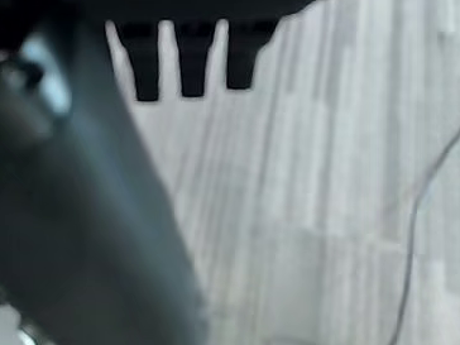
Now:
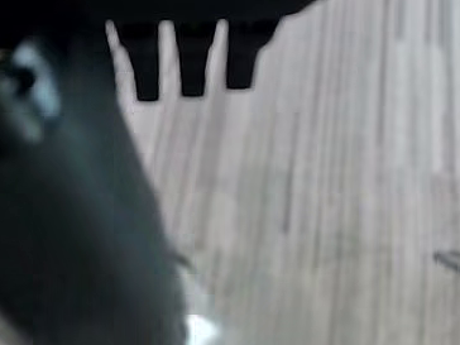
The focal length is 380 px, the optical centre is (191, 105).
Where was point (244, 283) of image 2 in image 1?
hidden
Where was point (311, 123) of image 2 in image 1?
[195, 171]
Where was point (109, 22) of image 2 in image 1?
on the gripper
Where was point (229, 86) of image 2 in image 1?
on the gripper
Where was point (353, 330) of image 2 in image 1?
out of view
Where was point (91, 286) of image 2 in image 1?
on the gripper
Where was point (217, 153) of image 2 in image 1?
hidden
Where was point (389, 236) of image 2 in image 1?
[256, 293]
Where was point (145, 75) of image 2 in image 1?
on the gripper
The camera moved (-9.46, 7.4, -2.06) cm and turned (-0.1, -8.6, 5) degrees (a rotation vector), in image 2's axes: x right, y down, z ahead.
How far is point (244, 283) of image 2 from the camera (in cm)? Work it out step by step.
Match in image 1: hidden, so can't triangulate
Estimated depth ~ 56.7 cm
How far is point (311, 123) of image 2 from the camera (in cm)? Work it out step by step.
Match in image 1: (195, 171)
Lens distortion: small
Without the rotation = (195, 171) rotated by (0.1, 8.6, -5) degrees = (258, 168)
Shift in x = 258 - 311 = -53 px
Pixels from centre = 258 - 191 = 67 px
Depth = (focal length * move right - pixels from centre * move ahead) / shift = (380 * (-9.46) - 67 * (-2.06)) / (-53) = (-3594.8 - (-138.02)) / (-53) = -3456.78 / (-53) = 65.2 cm
